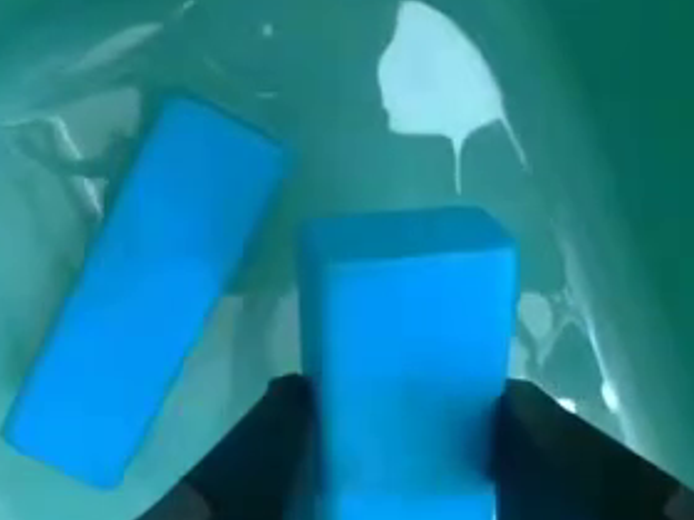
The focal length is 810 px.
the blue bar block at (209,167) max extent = 0.07 m
